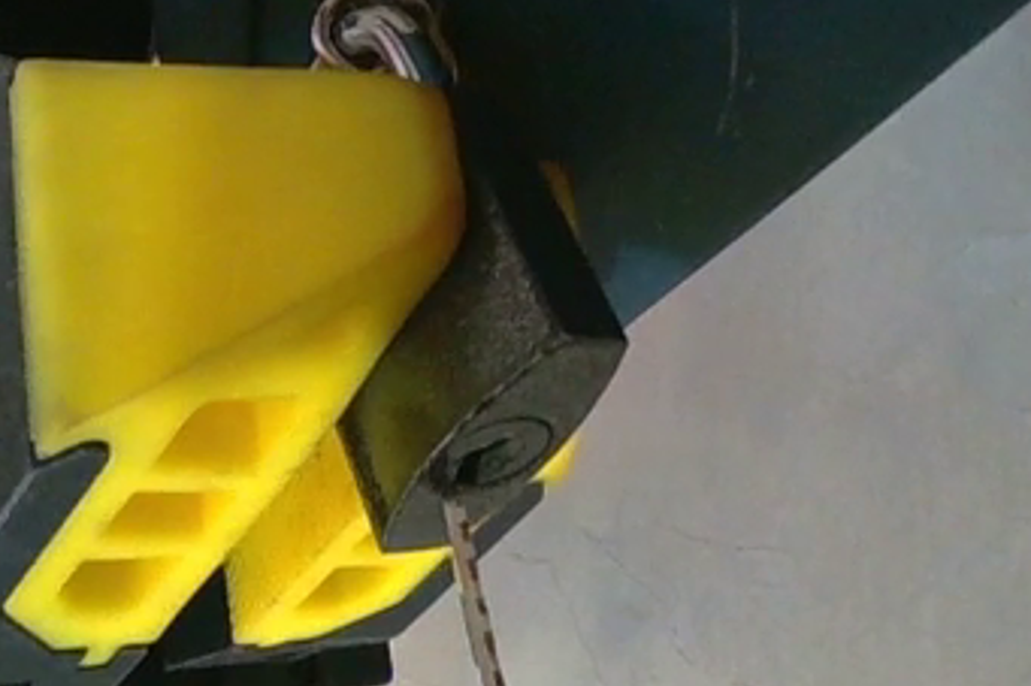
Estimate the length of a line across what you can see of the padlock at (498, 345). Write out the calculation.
True size ≈ 1.7 cm
Endpoints: (411, 314), (605, 383)
Size in the image = √((605 - 411)² + (383 - 314)²) = 206 px
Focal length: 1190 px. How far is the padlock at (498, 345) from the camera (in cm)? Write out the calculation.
Distance = focal length × true size / size in the image = 1190 × 1.7 / 206 = 9.8 cm
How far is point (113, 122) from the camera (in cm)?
9.3
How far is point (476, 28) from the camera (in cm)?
10.6
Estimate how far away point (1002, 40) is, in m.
0.193
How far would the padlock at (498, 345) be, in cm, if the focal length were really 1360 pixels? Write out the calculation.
Distance = focal length × true size / size in the image = 1360 × 1.7 / 206 = 11.2 cm
